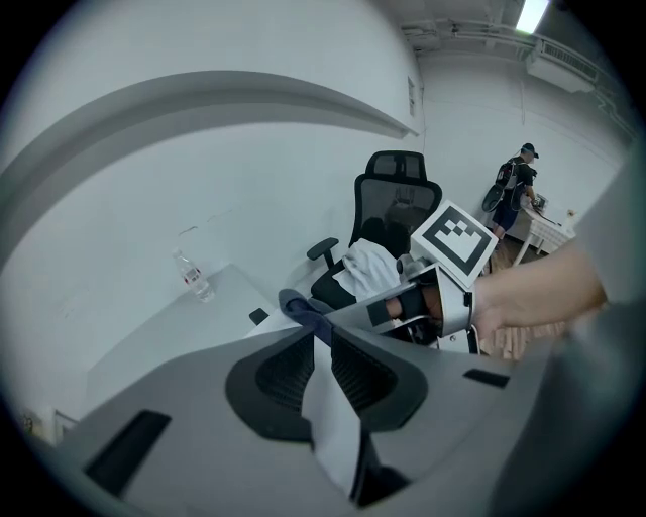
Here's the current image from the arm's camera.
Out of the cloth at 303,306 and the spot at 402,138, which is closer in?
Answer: cloth at 303,306
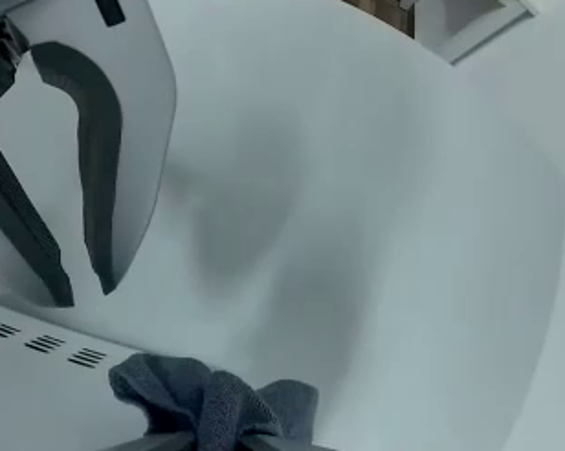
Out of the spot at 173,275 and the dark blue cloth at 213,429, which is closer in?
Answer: dark blue cloth at 213,429
